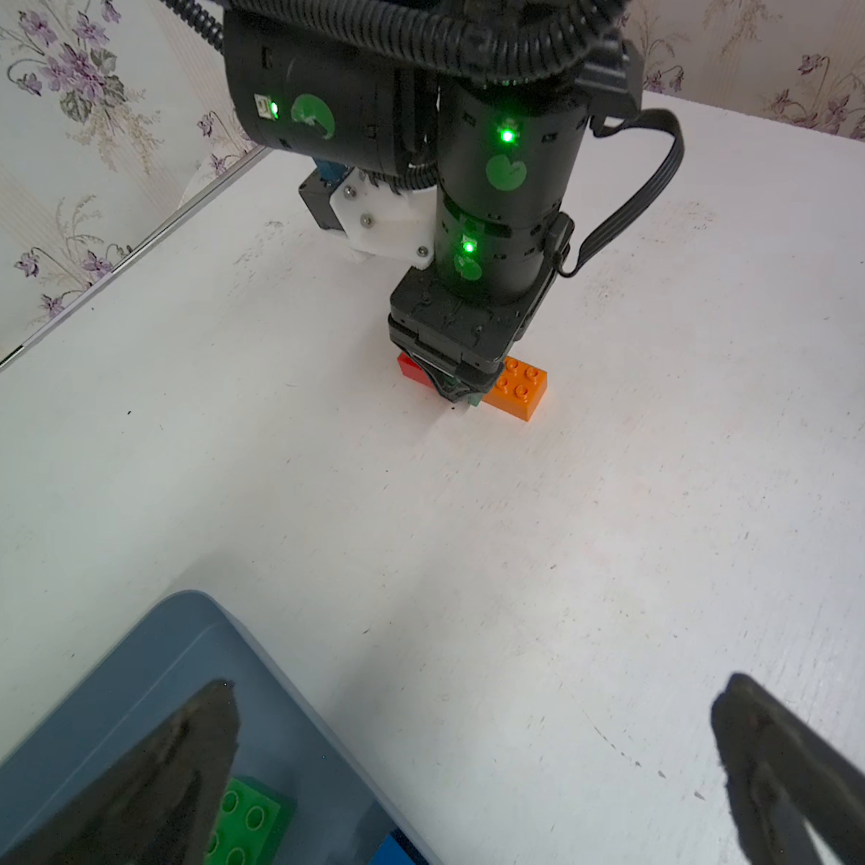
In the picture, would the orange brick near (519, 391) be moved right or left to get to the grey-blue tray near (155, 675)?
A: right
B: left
B
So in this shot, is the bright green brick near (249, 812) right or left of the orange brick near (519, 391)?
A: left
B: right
A
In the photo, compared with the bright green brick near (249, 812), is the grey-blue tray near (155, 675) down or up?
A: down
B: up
B
